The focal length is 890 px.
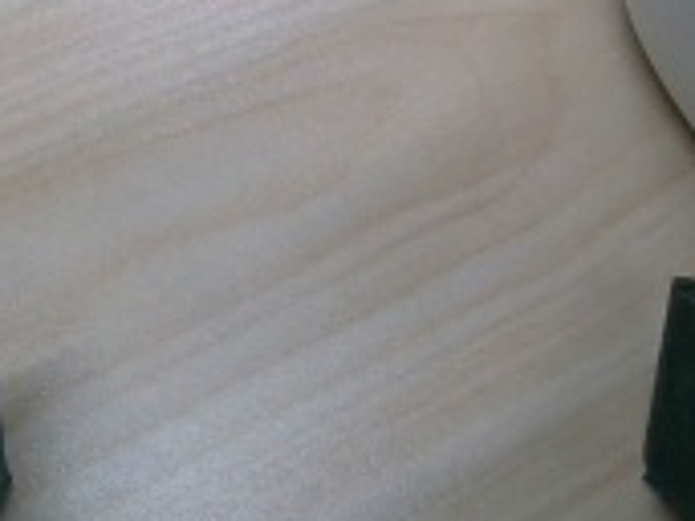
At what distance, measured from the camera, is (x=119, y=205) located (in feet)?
0.414

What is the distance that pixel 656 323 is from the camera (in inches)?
5.01

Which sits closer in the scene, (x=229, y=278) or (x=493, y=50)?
(x=229, y=278)

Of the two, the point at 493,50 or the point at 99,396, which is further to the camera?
the point at 493,50

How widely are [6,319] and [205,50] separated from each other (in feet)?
0.177

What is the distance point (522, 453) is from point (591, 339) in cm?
2.0

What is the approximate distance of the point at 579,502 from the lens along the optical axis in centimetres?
11.4

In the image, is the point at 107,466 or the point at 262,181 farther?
the point at 262,181

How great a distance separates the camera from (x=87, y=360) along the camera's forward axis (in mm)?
115

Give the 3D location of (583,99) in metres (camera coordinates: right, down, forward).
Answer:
(0.036, -0.025, 0.144)

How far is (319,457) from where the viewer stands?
4.42 inches

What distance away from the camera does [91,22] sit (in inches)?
5.56

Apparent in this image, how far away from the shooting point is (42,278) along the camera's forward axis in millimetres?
119

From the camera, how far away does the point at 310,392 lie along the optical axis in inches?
4.58

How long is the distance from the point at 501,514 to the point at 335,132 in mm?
60

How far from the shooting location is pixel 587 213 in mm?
134

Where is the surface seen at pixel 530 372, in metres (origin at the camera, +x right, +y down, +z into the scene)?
(0.024, 0.015, 0.122)

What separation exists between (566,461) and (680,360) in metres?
0.028

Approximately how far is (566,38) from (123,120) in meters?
0.073

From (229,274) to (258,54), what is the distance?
4.0 centimetres

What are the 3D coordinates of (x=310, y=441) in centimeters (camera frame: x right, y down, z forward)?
(-0.5, 2.3, 11.3)
